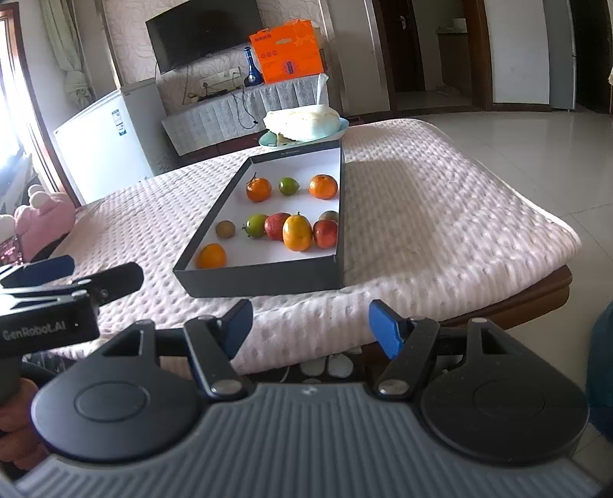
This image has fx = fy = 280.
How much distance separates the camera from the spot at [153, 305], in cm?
30.2cm
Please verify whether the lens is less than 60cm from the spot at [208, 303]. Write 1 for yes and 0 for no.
1
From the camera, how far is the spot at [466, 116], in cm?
212.0cm
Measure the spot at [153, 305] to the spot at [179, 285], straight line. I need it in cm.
4.2cm
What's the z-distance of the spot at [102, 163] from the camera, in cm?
171.4cm
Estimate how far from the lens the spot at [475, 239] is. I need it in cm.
26.2cm
